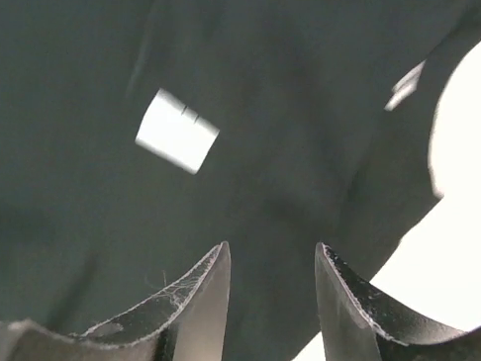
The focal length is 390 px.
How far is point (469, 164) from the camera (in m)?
0.291
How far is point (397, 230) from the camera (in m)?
0.285
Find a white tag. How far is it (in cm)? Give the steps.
Location: (173, 133)
Edge pixels: (144, 113), (208, 150)
Size in pixels = √((208 - 144)² + (150 - 113)²) = 74 px
Physical size ≈ 5.0 cm
Distance from the camera = focal length · physical size / size in pixels = 390 · 5.0 / 74 = 26.4 cm
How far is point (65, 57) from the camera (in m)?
0.261
